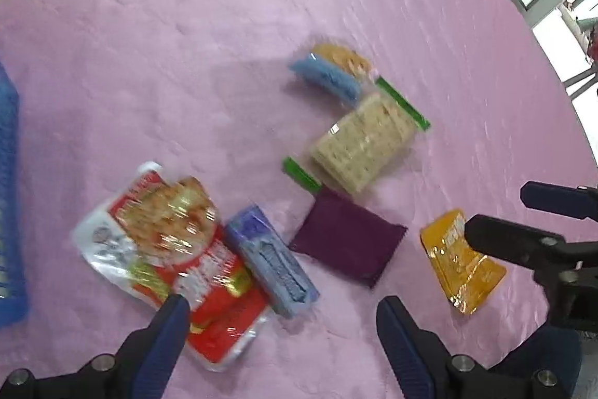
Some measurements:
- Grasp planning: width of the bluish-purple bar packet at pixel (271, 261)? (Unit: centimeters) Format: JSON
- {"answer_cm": 2.7}
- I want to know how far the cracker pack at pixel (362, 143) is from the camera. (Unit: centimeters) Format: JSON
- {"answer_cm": 23.7}
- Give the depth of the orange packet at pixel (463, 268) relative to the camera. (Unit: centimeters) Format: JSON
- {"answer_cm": 23.7}
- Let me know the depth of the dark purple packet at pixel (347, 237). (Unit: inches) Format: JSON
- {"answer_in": 8.4}
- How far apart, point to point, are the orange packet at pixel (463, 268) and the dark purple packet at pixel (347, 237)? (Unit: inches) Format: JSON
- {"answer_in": 4.6}
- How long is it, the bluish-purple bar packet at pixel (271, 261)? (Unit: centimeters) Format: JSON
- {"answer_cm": 7.3}
